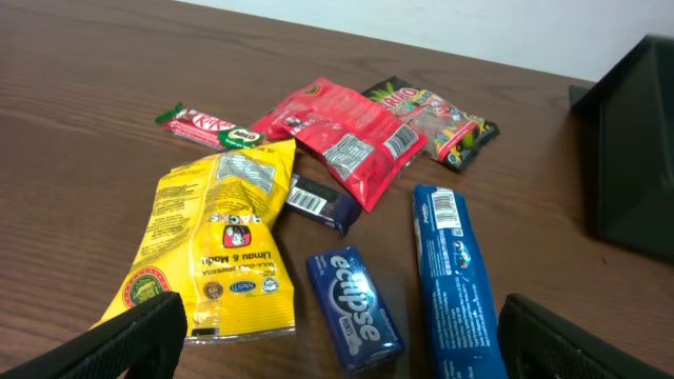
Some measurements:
Q1. In the camera's view, would moving the gripper a little to the right bring it sideways nearer to the small blue packet at column 459, row 311?
A1. yes

Q2. Relative to the gripper in the camera image, which side does the small blue packet at column 459, row 311 occupy, right or left?
A2. right

